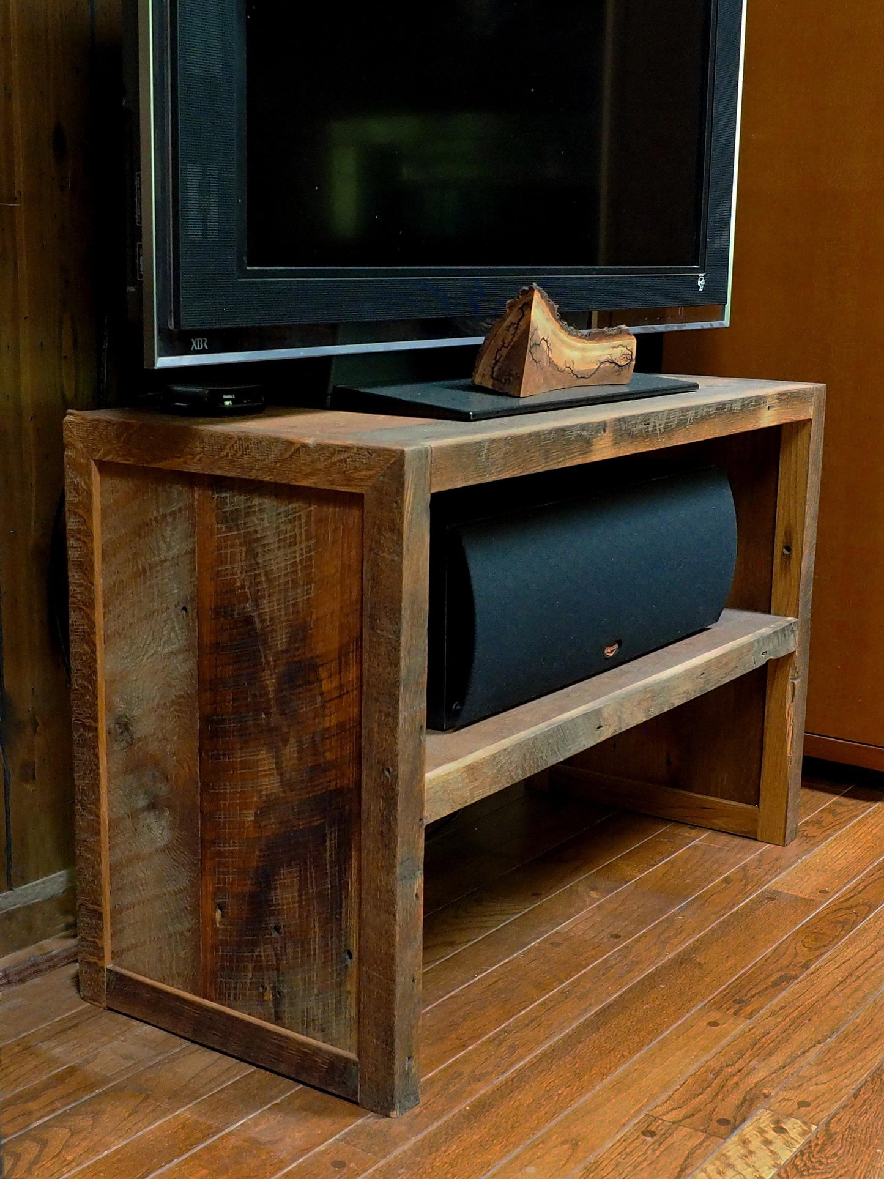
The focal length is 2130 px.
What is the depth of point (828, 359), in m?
4.45
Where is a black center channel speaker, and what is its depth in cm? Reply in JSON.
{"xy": [568, 580], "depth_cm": 354.5}
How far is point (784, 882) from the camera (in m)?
4.07
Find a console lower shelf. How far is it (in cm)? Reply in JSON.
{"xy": [595, 709], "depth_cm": 355.7}
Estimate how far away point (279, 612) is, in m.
3.20
